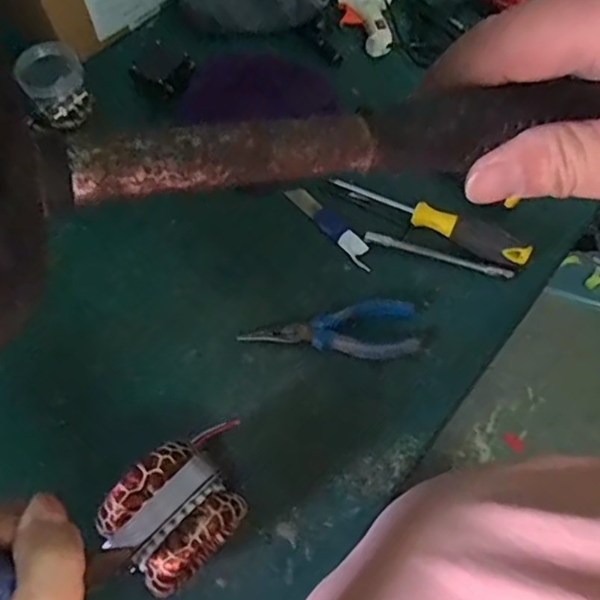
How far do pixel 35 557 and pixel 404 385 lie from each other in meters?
0.371

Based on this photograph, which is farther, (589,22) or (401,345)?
(401,345)

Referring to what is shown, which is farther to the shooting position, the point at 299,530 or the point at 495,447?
the point at 495,447

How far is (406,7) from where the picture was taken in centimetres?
70.4

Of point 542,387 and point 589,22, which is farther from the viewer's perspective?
point 542,387

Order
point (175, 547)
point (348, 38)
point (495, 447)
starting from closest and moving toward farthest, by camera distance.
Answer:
point (175, 547)
point (348, 38)
point (495, 447)

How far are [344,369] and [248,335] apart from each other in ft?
0.293

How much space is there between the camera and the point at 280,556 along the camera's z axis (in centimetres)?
46.0

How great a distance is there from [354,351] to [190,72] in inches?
13.73

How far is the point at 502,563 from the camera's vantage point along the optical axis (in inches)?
10.11

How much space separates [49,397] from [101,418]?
0.153 ft

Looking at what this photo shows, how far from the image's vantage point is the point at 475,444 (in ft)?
4.327

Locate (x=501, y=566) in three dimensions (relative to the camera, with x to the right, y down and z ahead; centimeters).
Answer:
(8.7, 11.5, 25.6)

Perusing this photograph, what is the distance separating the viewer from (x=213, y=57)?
64.7cm

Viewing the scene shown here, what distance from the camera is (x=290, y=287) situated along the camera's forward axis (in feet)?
1.862

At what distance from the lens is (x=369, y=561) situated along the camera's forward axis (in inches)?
13.13

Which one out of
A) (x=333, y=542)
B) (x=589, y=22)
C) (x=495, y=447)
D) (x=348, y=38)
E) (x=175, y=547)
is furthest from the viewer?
(x=495, y=447)

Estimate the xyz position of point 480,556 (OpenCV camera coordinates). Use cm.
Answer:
(8.1, 11.6, 26.9)

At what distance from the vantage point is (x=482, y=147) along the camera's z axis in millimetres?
173

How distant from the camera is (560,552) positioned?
24.6 centimetres

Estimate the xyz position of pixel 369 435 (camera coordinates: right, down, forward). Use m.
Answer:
(0.060, 0.117, 0.514)

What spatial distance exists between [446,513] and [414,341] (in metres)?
0.230

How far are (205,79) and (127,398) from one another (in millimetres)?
342
